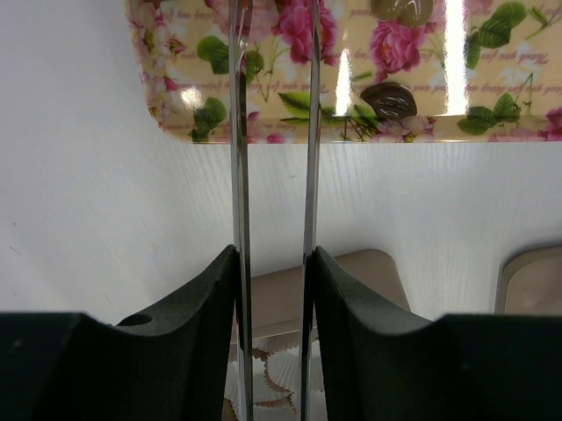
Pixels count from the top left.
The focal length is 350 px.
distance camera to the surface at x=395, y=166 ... 0.220 metres
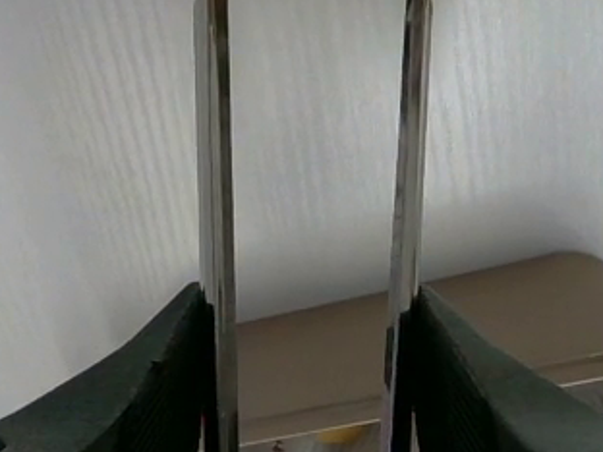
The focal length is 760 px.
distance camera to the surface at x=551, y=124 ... 0.232 metres
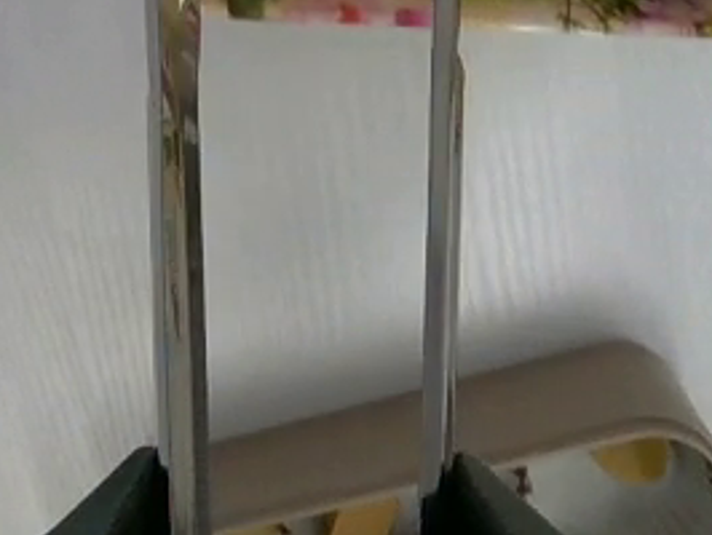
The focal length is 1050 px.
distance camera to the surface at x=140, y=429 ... 0.335 metres
